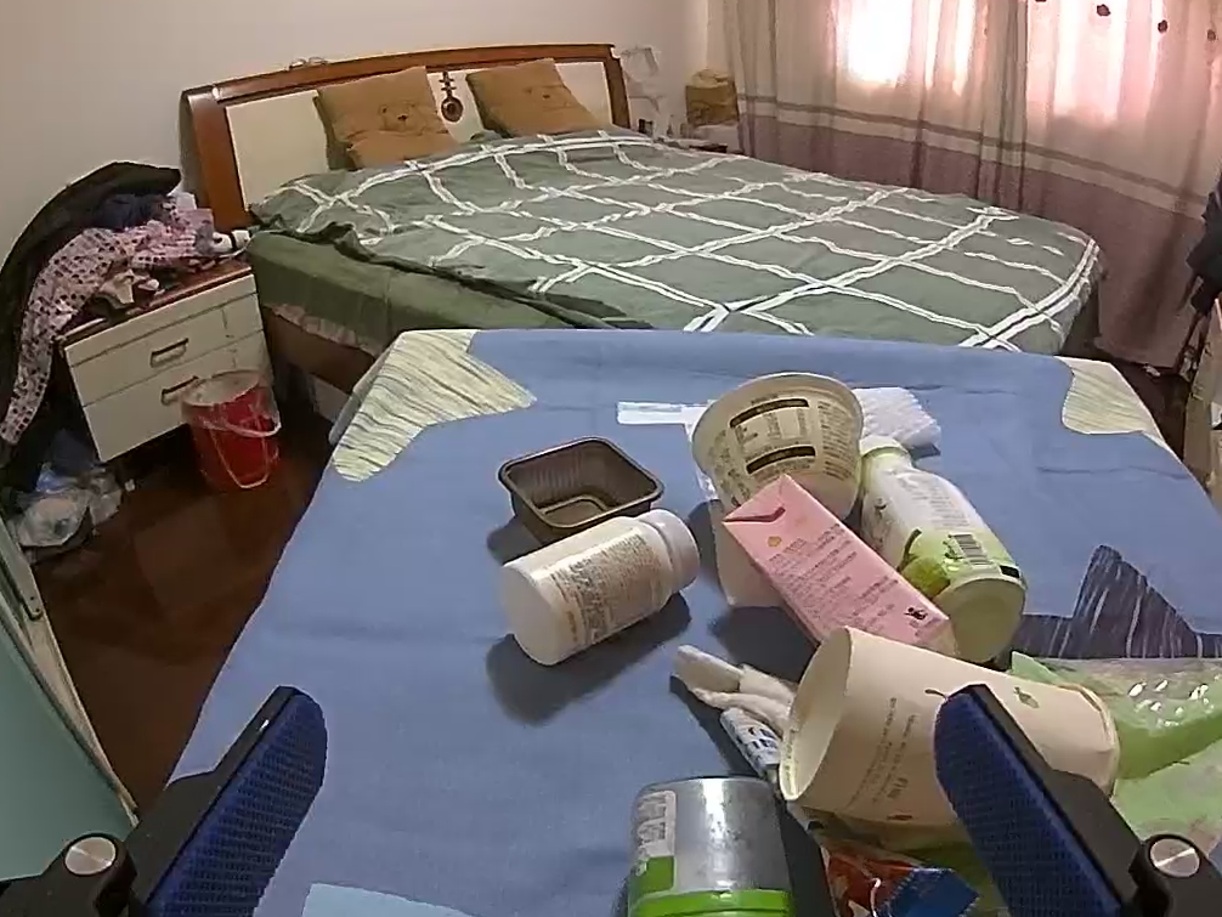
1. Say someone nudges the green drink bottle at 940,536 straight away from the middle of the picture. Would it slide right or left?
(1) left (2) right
2
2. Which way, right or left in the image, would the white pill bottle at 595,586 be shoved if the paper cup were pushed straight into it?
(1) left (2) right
1
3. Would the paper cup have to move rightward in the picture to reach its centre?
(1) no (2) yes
1
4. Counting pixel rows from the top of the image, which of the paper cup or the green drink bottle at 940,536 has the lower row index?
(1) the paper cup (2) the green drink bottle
2
